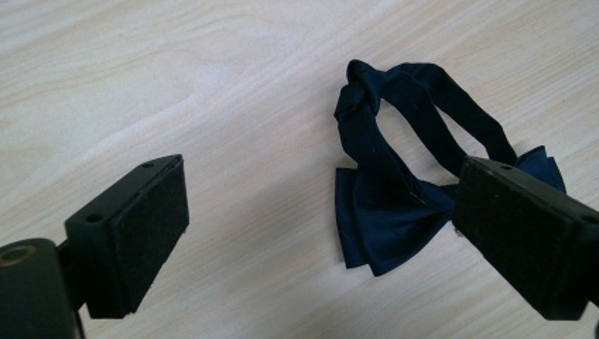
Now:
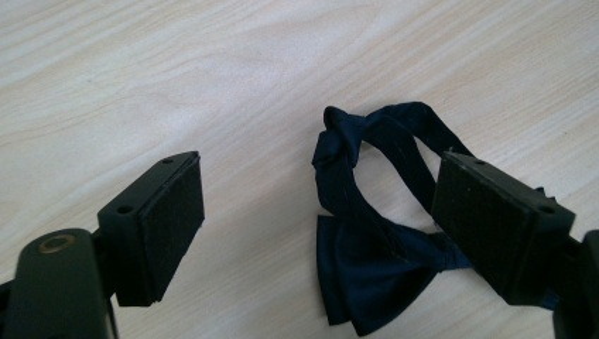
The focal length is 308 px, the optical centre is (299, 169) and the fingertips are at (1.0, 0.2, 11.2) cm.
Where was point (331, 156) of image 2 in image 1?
[354, 105]
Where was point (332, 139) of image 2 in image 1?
[356, 89]
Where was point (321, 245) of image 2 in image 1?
[339, 195]
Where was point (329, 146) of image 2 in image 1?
[353, 96]
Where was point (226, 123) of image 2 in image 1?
[251, 80]
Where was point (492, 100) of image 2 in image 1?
[498, 69]
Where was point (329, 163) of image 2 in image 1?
[352, 113]
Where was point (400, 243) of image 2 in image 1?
[419, 189]
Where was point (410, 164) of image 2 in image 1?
[425, 120]
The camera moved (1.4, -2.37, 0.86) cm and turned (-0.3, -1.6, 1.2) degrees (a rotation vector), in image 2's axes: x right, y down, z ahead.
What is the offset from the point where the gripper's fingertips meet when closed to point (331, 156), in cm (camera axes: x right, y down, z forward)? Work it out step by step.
In image 1: (354, 105)
Lens distortion: small
Without the rotation = (354, 105) rotated by (0.3, 1.6, -1.2) degrees = (362, 102)
Disparity in y = 102 - 156 = -54 px
Pixels from centre = 102 - 169 = -67 px
Depth = (focal length × move down - pixels from centre × move ahead) / disparity = (308 × (-2.37) - (-67) × 0.86) / (-54) = (-729.96 - (-57.62)) / (-54) = -672.34 / (-54) = 12.5 cm
Right of the camera = (x - centre x) × depth / focal length = (331 - 299) × 12.5 / 308 = 1.3 cm
Down from the camera = (y - centre y) × depth / focal length = (156 - 169) × 12.5 / 308 = -0.5 cm
From the fingertips = (right, down, depth) - fingertips = (1.3, -0.5, 12.5) - (1.0, 0.2, 11.2) = (0.3, -0.7, 1.3) cm
Between the fingers? maybe
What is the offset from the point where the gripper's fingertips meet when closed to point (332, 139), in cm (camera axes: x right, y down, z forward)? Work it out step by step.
In image 1: (356, 89)
Lens distortion: small
Without the rotation = (356, 89) rotated by (0.3, 1.6, -1.2) degrees = (363, 86)
Disparity in y = 86 - 139 = -53 px
Pixels from centre = 86 - 169 = -83 px
Depth = (focal length × move down - pixels from centre × move ahead) / disparity = (308 × (-2.37) - (-83) × 0.86) / (-53) = (-729.96 - (-71.38)) / (-53) = -658.58 / (-53) = 12.4 cm
Right of the camera = (x - centre x) × depth / focal length = (332 - 299) × 12.4 / 308 = 1.3 cm
Down from the camera = (y - centre y) × depth / focal length = (139 - 169) × 12.4 / 308 = -1.2 cm
From the fingertips = (right, down, depth) - fingertips = (1.3, -1.2, 12.4) - (1.0, 0.2, 11.2) = (0.3, -1.4, 1.2) cm
Between the fingers? no
